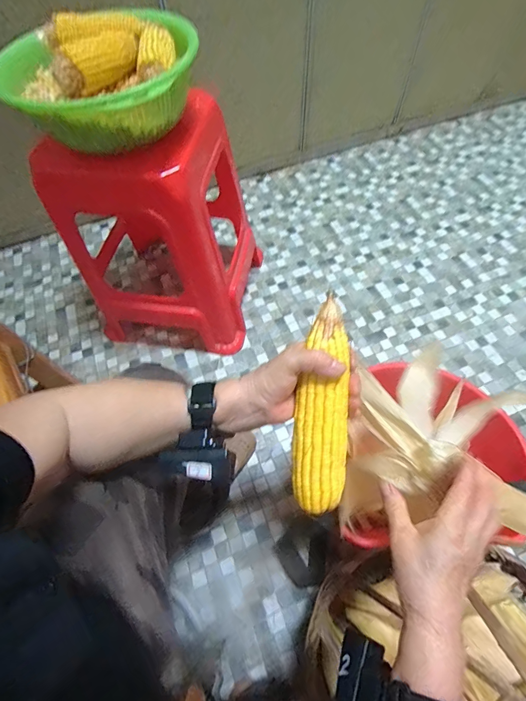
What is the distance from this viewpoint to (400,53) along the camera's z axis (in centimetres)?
101.6

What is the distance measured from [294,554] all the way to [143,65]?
0.862m

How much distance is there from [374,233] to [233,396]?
0.921m

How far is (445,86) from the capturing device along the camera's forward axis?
1.122 m

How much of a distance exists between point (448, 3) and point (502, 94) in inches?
20.99

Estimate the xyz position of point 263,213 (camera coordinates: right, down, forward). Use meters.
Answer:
(0.001, -0.453, 1.108)

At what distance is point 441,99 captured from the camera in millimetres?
1155

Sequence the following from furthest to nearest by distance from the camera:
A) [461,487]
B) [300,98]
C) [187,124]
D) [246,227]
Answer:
[300,98] → [246,227] → [187,124] → [461,487]

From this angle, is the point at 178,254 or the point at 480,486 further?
the point at 178,254

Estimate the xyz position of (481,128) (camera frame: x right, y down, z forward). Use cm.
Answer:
(80.0, -81.5, 122.6)

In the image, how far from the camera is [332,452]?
0.328 meters

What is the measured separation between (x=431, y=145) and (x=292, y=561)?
1391 mm

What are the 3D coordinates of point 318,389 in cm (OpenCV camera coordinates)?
(5.3, 3.7, 32.1)

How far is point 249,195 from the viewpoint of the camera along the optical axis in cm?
113.3

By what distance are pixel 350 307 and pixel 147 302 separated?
0.536 metres

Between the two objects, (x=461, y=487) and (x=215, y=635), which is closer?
(x=461, y=487)

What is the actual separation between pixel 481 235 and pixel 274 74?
77.4 centimetres

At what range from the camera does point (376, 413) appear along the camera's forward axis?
1.348ft

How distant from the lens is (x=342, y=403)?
32.7 centimetres

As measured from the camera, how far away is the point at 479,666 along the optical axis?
0.337 meters

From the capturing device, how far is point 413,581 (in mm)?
293

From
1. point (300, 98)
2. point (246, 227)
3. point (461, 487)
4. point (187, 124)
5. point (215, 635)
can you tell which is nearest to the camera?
point (461, 487)

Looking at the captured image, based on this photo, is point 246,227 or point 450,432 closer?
point 450,432
